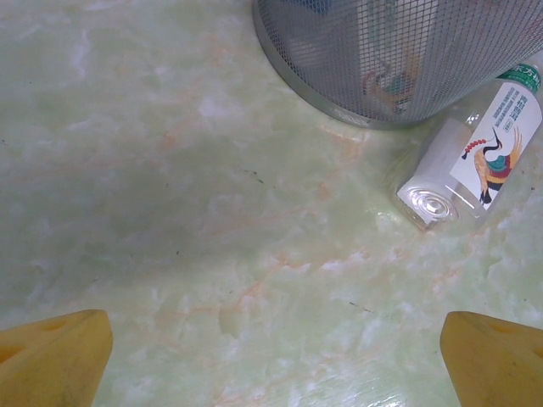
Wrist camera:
### What is the Euclidean distance from the gripper fingertips to the bird-label bottle at (476, 161)?
(A) 10.2cm (B) 21.3cm (C) 14.7cm
B

